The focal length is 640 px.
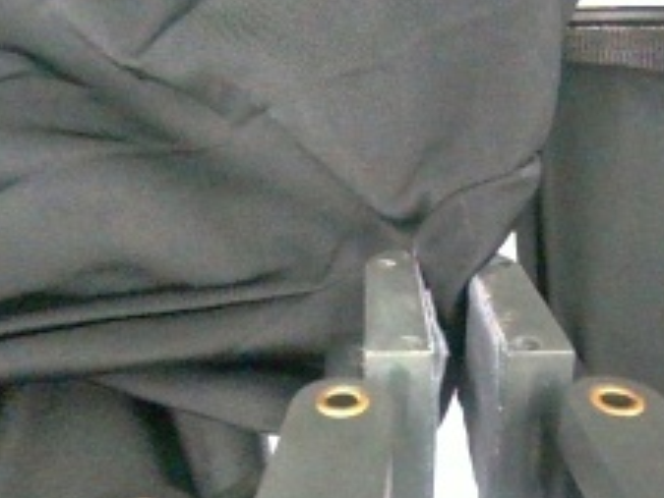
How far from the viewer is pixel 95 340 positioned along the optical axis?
16.6cm

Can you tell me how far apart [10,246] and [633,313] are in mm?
164

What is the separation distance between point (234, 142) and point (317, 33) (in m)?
0.036

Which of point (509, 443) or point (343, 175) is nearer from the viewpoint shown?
point (509, 443)

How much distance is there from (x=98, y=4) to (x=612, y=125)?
0.152m

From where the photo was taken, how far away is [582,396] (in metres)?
0.069

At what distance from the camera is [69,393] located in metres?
0.178

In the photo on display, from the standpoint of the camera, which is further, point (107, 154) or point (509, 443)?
point (107, 154)

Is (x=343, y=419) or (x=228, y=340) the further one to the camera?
(x=228, y=340)

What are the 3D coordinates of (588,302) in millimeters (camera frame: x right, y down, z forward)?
(72, 15, 174)

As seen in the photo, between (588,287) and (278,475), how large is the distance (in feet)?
0.454

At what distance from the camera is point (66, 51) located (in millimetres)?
178

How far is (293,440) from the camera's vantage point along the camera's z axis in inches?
2.59

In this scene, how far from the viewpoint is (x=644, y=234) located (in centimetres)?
17.6

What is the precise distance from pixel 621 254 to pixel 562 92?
5.8cm

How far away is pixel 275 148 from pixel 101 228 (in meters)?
0.047

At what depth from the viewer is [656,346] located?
0.554ft

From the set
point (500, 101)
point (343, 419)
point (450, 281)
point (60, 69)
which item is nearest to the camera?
point (343, 419)

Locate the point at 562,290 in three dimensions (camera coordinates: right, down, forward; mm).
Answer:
(65, 12, 176)

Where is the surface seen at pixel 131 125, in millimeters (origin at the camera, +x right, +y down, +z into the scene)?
(-54, -33, 178)

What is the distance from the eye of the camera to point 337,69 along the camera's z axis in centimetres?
16.5

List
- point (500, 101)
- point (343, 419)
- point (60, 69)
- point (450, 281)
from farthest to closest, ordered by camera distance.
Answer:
1. point (60, 69)
2. point (500, 101)
3. point (450, 281)
4. point (343, 419)

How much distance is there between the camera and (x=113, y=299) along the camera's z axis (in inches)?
6.60
